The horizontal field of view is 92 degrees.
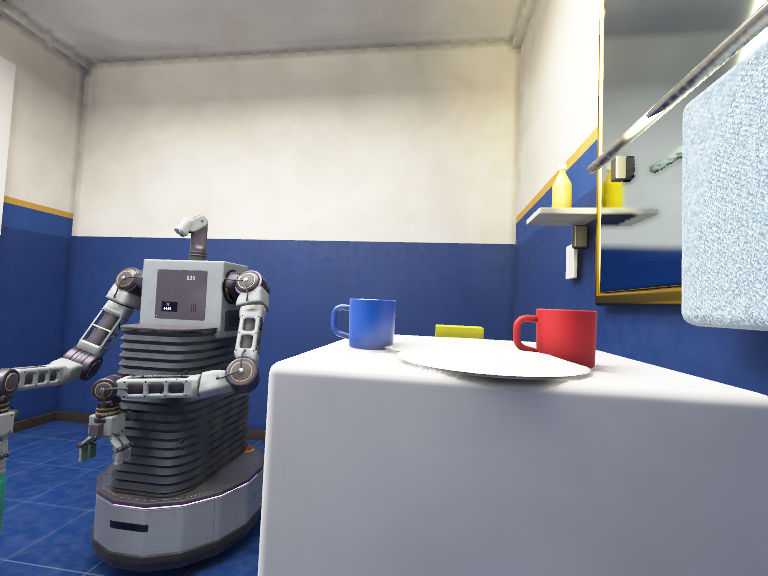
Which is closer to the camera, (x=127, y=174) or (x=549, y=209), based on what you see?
(x=549, y=209)

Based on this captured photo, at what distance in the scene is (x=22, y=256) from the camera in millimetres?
2466

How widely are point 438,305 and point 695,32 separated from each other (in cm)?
181.5

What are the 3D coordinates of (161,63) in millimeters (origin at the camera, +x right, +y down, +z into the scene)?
(-1649, -1663, 2761)

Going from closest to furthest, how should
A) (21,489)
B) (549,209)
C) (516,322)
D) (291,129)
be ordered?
(516,322), (549,209), (21,489), (291,129)

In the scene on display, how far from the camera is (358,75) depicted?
8.349 feet

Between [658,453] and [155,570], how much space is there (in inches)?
59.69

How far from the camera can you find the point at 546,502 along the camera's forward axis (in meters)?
0.434

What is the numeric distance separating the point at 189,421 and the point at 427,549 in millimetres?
1126

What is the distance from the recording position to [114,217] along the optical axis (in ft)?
9.019

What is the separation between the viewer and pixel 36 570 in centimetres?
124.2

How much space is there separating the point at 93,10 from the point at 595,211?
309.8 cm

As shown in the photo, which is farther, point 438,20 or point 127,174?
point 127,174

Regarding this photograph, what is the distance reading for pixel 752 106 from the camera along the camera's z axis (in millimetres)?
464

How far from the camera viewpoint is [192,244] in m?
1.496

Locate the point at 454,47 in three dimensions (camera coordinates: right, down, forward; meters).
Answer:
(0.466, -1.589, 2.463)

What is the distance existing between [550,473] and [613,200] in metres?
0.820

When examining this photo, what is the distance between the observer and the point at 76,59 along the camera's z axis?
2.729m

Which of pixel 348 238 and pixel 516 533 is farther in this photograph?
pixel 348 238

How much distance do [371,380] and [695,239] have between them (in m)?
0.526

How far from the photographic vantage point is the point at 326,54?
2585 millimetres

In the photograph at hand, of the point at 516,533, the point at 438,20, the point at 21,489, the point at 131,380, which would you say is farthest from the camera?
the point at 438,20

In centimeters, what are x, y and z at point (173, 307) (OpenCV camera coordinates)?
(-80.7, 7.5, 142.9)
